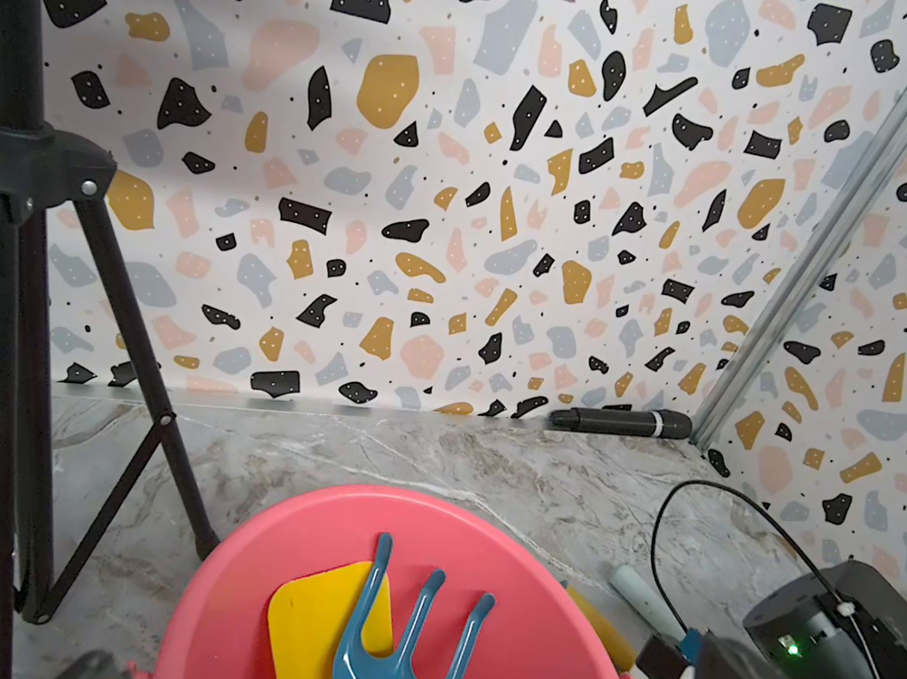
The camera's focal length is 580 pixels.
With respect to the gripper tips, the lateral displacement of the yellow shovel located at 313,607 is 0.06 meters to the left.
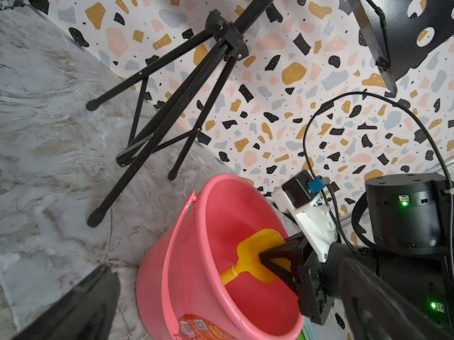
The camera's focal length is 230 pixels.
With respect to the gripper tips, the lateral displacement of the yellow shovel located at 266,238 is 0.05 meters to the right.
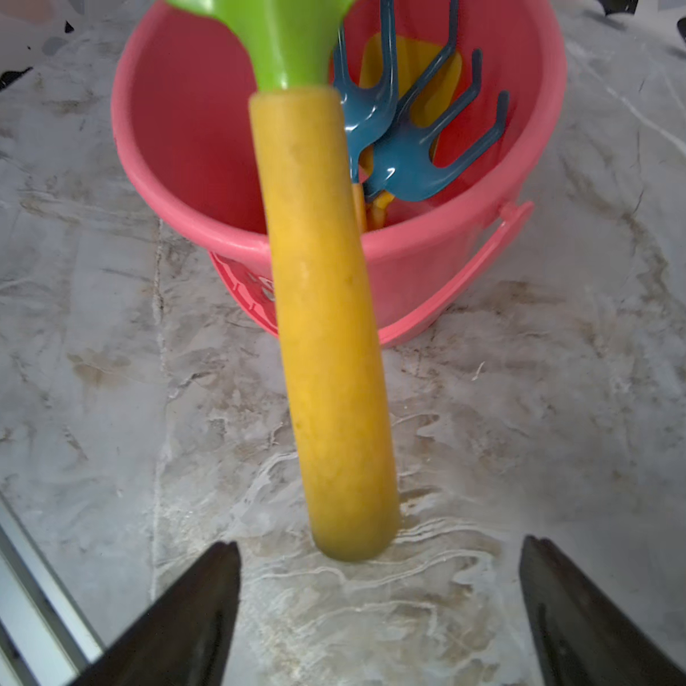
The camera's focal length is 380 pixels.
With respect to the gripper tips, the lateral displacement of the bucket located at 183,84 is 0.11 meters to the left.
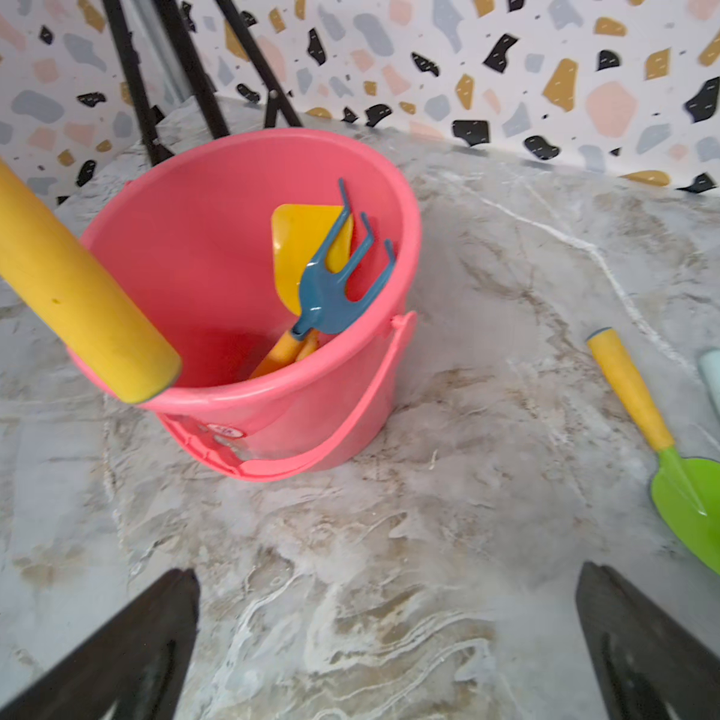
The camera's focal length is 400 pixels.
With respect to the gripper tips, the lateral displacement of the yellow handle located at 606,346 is 0.18 meters to the right.
